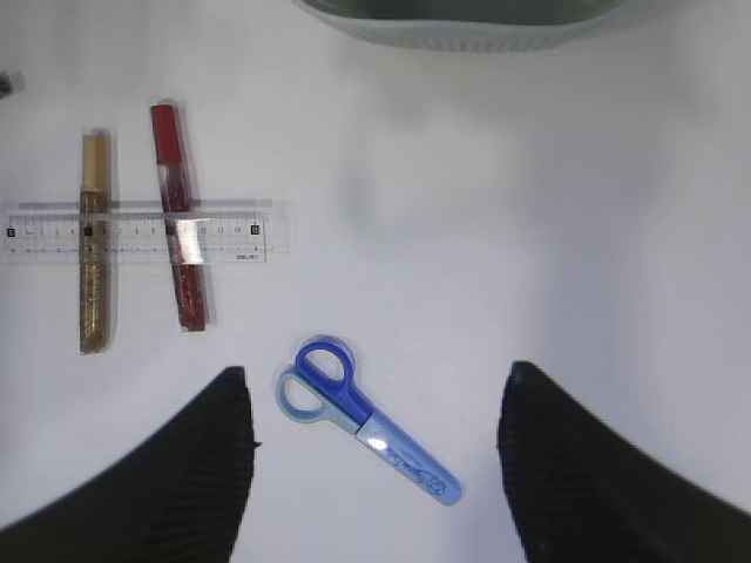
Operator: Panning which way, left or right, would carry the gold glue tube at pixel [95, 187] out of view before it ever reaches the centre?
Robot: right
Operator: If a robot misplaced the blue scissors at pixel [345, 405] onto the gold glue tube at pixel [95, 187]'s location, which direction in the image fixes it, right or left?
Robot: right
